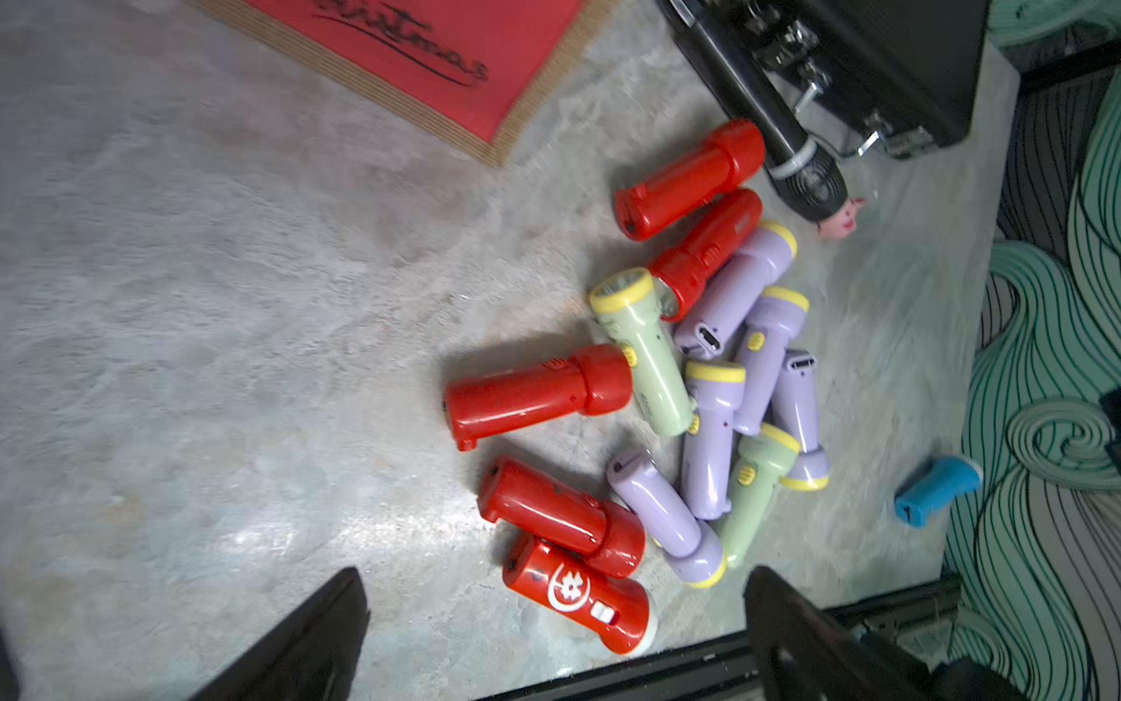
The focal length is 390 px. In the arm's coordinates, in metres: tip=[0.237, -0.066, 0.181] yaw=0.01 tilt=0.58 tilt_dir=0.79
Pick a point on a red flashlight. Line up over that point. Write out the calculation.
Red flashlight: at (585, 524)
Spot straight below the gripper: (437, 421)
Gap right in the image ≈ 0.094 m
Gap up in the image ≈ -0.072 m
Image right, in the arm's axes = (cos(yaw), sin(yaw)) = (cos(0.01), sin(0.01)) = (1.000, 0.010)
Image up, in the arm's axes = (-sin(yaw), cos(yaw)) = (-0.010, 1.000)
Move = gap right × image right + gap up × image up = 0.094 × (1.000, 0.010) + (-0.072) × (-0.010, 1.000) = (0.095, -0.071) m
New position = tip + move = (0.237, -0.066) + (0.095, -0.071) = (0.332, -0.137) m
Length of the move = √(0.095² + (-0.071)²) = 0.119 m
Already lined up (within 0.02 m)? 0.119 ≥ 0.02, so no
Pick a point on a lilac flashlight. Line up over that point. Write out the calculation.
Lilac flashlight: at (761, 261)
Spot straight below the gripper: (437, 421)
Gap right in the image ≈ 0.261 m
Gap up in the image ≈ 0.108 m
Image right, in the arm's axes = (cos(yaw), sin(yaw)) = (cos(0.01), sin(0.01)) = (1.000, 0.010)
Image up, in the arm's axes = (-sin(yaw), cos(yaw)) = (-0.010, 1.000)
Move = gap right × image right + gap up × image up = 0.261 × (1.000, 0.010) + 0.108 × (-0.010, 1.000) = (0.260, 0.111) m
New position = tip + move = (0.237, -0.066) + (0.260, 0.111) = (0.497, 0.045) m
Length of the move = √(0.260² + 0.111²) = 0.283 m
Already lined up (within 0.02 m)? 0.283 ≥ 0.02, so no
